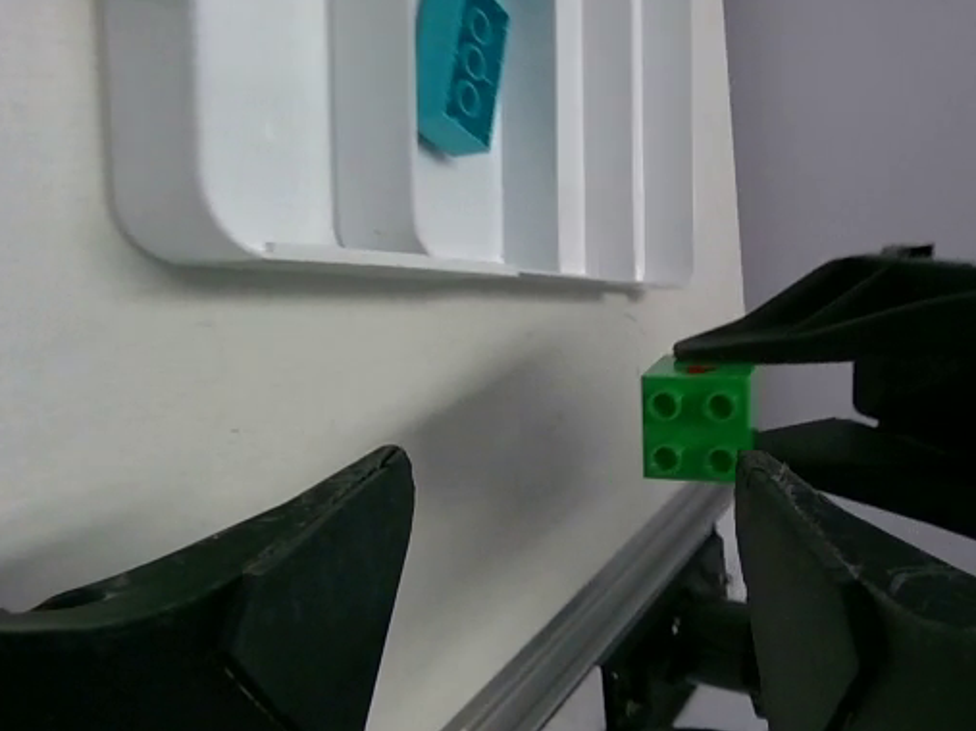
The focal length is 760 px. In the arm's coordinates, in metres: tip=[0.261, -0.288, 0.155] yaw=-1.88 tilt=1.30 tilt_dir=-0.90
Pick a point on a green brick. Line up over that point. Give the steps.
Green brick: at (695, 403)
Going straight down, the gripper lands at: (135, 447)
Offset right in the image ≈ 0.073 m
Offset up in the image ≈ 0.014 m
Image right, in the arm's axes = (cos(yaw), sin(yaw)) = (cos(-1.88), sin(-1.88)) = (-0.304, -0.953)
Image up, in the arm's axes = (-sin(yaw), cos(yaw)) = (0.953, -0.304)
Move = offset right × image right + offset up × image up = 0.073 × (-0.304, -0.953) + 0.014 × (0.953, -0.304) = (-0.009, -0.074) m
Target = tip + move = (0.261, -0.288) + (-0.009, -0.074) = (0.252, -0.362) m
Distance to move = √((-0.009)² + (-0.074)²) = 0.075 m
Already lined up (within 0.02 m)? 0.075 ≥ 0.02, so no
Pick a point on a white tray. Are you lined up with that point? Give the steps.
White tray: at (258, 27)
Going straight down, the gripper lands at: (135, 447)
Offset right in the image ≈ 0.029 m
Offset up in the image ≈ 0.134 m
Image right, in the arm's axes = (cos(yaw), sin(yaw)) = (cos(-1.88), sin(-1.88)) = (-0.304, -0.953)
Image up, in the arm's axes = (-sin(yaw), cos(yaw)) = (0.953, -0.304)
Move = offset right × image right + offset up × image up = 0.029 × (-0.304, -0.953) + 0.134 × (0.953, -0.304) = (0.119, -0.068) m
Target = tip + move = (0.261, -0.288) + (0.119, -0.068) = (0.380, -0.356) m
Distance to move = √(0.119² + (-0.068)²) = 0.137 m
Lined up (within 0.02 m)? 0.137 ≥ 0.02, so no
